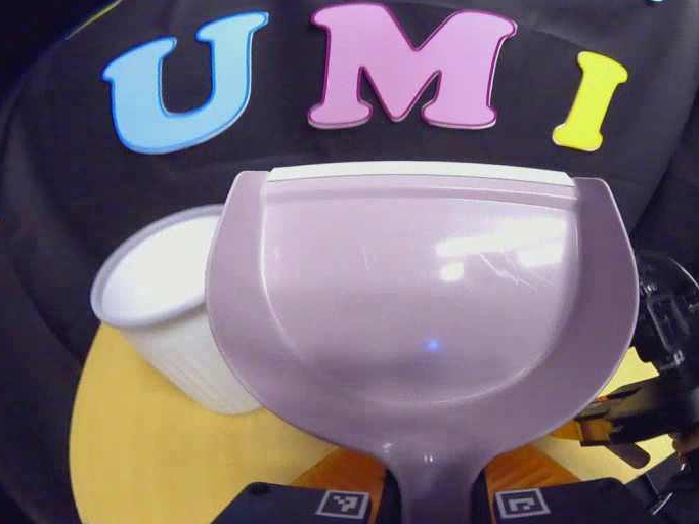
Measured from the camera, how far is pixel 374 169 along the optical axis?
15.6cm

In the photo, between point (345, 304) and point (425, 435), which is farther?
point (345, 304)

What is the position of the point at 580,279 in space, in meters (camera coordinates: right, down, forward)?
(0.108, 0.007, 0.127)

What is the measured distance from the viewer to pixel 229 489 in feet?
0.68

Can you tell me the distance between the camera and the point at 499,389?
0.12 meters

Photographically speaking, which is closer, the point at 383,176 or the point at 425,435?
the point at 425,435

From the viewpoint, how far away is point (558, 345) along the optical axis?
0.396 ft

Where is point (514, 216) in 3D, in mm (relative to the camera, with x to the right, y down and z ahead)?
(77, -27, 141)

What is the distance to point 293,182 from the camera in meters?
0.16

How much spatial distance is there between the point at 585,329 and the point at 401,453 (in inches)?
3.90

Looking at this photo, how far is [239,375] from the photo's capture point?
11.7 cm

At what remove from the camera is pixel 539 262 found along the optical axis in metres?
0.14

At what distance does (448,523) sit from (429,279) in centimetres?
11.5

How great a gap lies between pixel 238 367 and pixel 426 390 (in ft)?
0.27

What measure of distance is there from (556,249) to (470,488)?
4.96 inches

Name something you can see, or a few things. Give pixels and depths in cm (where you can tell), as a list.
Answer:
- lilac dustpan (422, 295): 14.5 cm
- yellow desktop (144, 448)
- white ribbed garbage bin (160, 320)

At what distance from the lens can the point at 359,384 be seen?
13.8 centimetres
